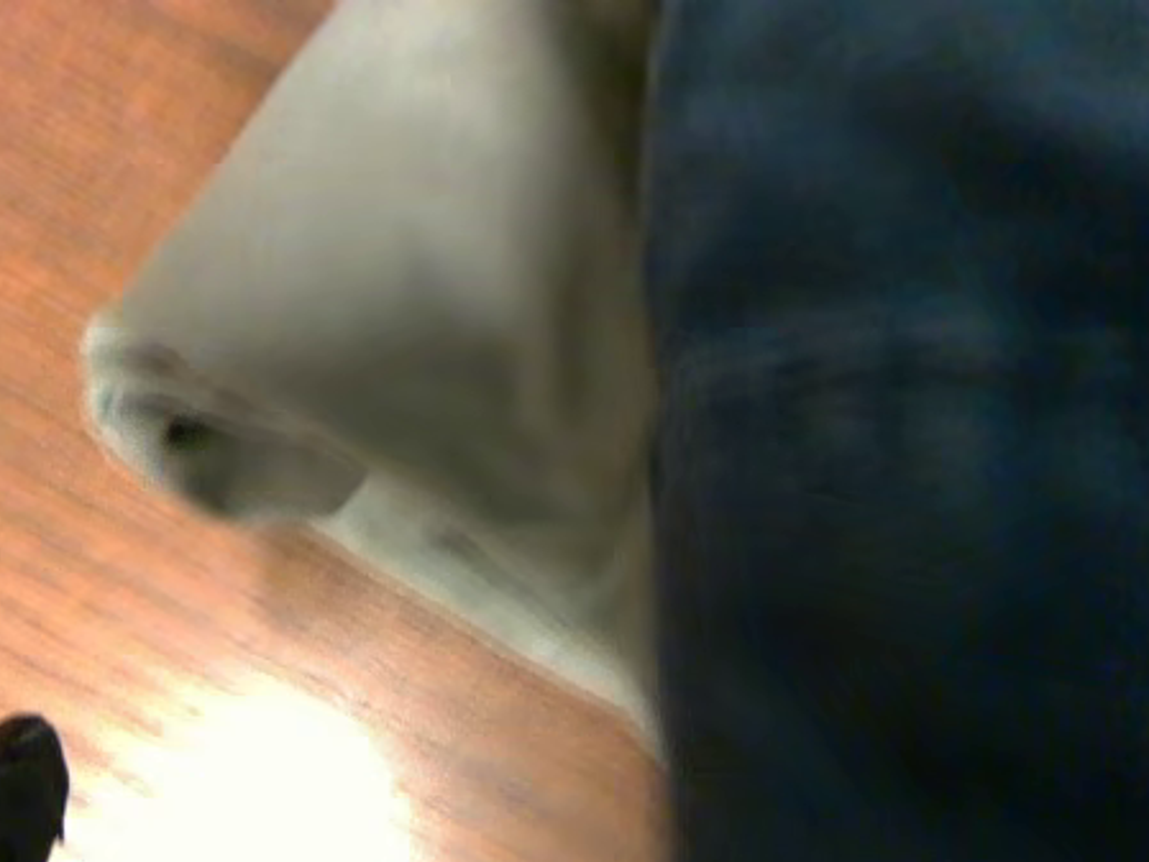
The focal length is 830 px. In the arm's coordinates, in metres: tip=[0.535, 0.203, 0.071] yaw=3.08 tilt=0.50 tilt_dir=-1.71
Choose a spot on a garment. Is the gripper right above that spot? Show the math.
Garment: at (374, 374)
Where the gripper would land: (434, 642)
Error right in the picture: about -0.011 m
Error up in the picture: about 0.048 m
Picture right, in the arm's axes = (cos(yaw), sin(yaw)) = (cos(3.08), sin(3.08)) = (-0.998, 0.062)
Picture up, in the arm's axes = (-sin(yaw), cos(yaw)) = (-0.062, -0.998)
Move = error right * picture right + error up * picture up = -0.011 * (-0.998, 0.062) + 0.048 * (-0.062, -0.998) = (0.008, -0.049) m
New position = tip + move = (0.535, 0.203) + (0.008, -0.049) = (0.543, 0.154) m
Distance to move = sqrt(0.008^2 + (-0.049)^2) = 0.050 m
Lined up (within 0.02 m)? 0.050 >= 0.02, so no
